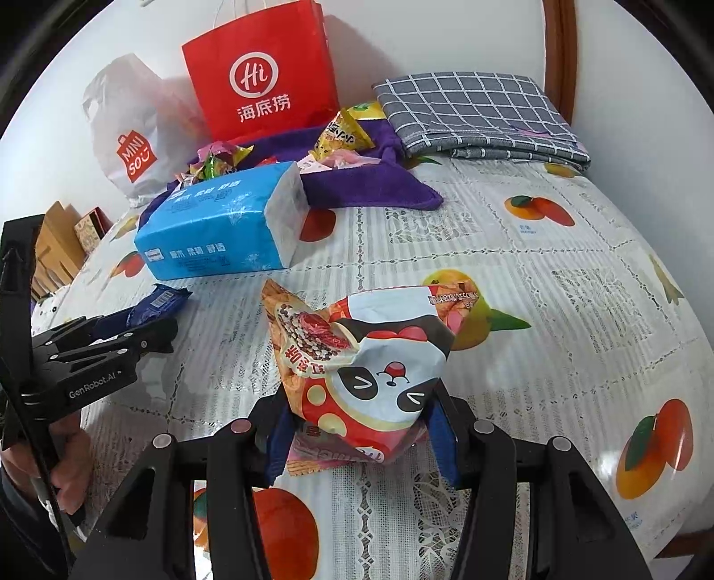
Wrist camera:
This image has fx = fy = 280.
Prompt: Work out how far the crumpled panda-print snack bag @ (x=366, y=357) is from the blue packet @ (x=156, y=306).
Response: 19.4 centimeters

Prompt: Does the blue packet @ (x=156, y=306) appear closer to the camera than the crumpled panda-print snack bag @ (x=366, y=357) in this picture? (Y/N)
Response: N

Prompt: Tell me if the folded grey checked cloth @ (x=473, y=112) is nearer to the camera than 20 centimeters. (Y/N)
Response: N

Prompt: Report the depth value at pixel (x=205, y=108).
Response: 32.6 centimeters

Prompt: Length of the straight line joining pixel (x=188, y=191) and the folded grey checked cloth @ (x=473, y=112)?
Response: 42.0 centimeters

